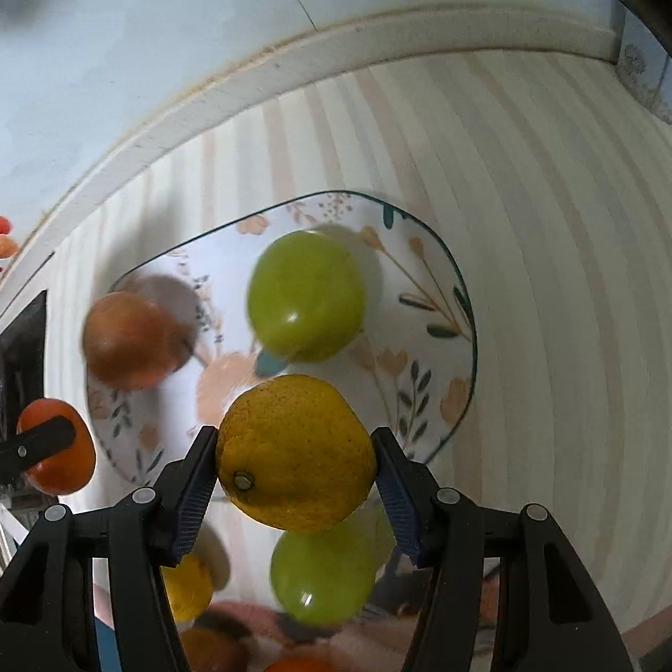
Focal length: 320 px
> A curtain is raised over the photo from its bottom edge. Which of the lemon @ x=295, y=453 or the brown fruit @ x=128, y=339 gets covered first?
The lemon.
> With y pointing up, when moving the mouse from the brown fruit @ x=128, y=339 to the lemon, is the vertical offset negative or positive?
Negative.
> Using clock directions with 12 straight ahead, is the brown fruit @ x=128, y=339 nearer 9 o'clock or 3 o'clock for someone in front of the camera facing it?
3 o'clock.
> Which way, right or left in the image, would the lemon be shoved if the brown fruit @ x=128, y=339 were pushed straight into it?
Right.
